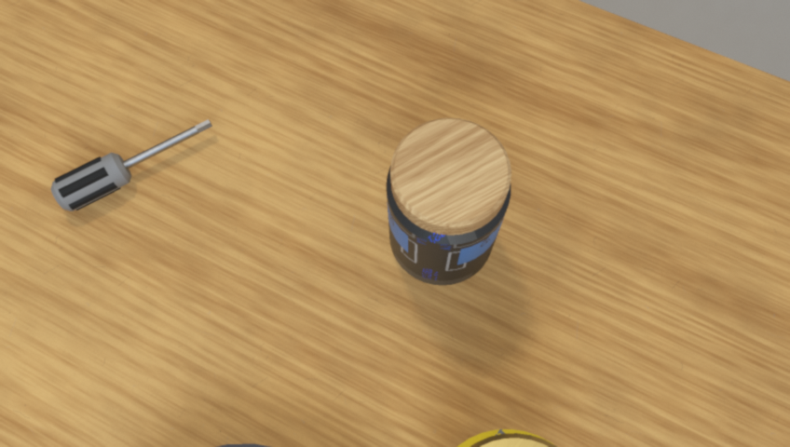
Range to the jar at (446, 199)?
Options: 6.5 inches | 12.6 inches
Answer: 12.6 inches
Compute the norm of the vector from the jar at (446, 199) to the screwdriver at (108, 173).
Options: 8.9 inches | 16.1 inches
Answer: 8.9 inches
What's the depth of pixel (524, 173) in this frame?
Options: 9.8 inches | 17.1 inches
Answer: 17.1 inches
How far into the scene is the screwdriver at (108, 173), counting from the camera?
Options: 11.5 inches | 16.3 inches
Answer: 16.3 inches
what is distance of pixel (537, 442) to the camera
Options: 21.1 inches | 10.5 inches | 5.2 inches | 2.6 inches
Answer: 10.5 inches
is pixel (653, 272) closer than 7 inches to the camera
Options: No | Yes
Answer: No
Measure how far pixel (764, 297) and pixel (151, 150) are from each other.
Options: 15.4 inches | 22.2 inches
Answer: 15.4 inches
Could you estimate how far pixel (58, 199) is from the camera?
Options: 16.2 inches | 24.1 inches
Answer: 16.2 inches
